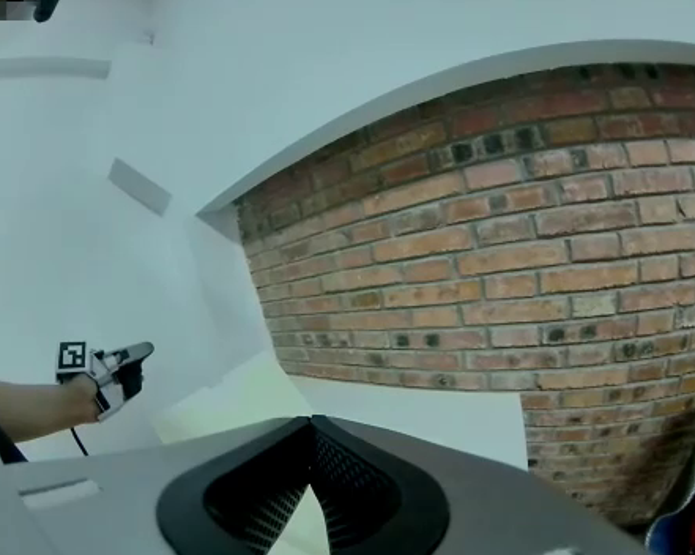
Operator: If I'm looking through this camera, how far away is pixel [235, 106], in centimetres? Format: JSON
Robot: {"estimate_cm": 50.1}
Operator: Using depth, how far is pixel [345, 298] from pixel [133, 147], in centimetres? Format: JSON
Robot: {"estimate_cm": 88.7}
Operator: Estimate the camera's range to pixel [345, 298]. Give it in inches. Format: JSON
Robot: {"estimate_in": 26.7}
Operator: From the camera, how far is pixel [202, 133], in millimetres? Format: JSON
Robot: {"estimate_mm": 566}
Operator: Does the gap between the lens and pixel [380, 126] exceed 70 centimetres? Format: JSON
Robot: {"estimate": false}
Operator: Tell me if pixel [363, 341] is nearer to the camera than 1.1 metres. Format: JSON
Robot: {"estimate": true}
